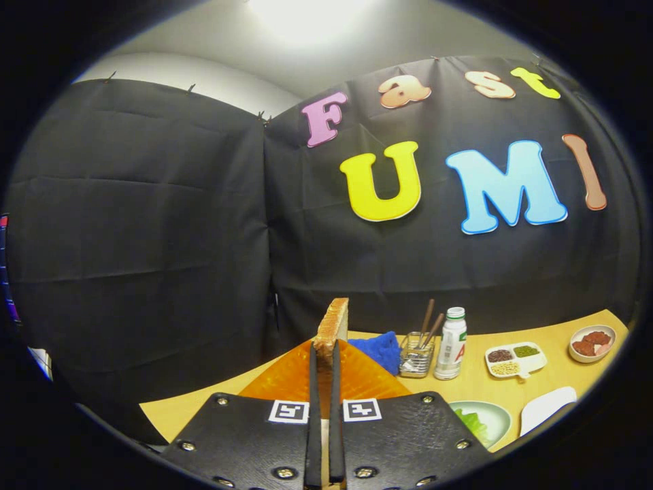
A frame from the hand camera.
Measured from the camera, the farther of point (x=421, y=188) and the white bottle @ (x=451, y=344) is point (x=421, y=188).
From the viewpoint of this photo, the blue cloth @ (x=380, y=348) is 47.6 centimetres away.
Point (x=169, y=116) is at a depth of 59.6 centimetres.
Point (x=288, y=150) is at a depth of 97.4 centimetres.
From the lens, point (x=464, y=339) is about 34.8 centimetres away.
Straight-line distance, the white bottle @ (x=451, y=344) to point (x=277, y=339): 88.9 centimetres.
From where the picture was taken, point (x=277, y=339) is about 101.7 centimetres away.
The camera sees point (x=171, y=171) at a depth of 64.9 centimetres.
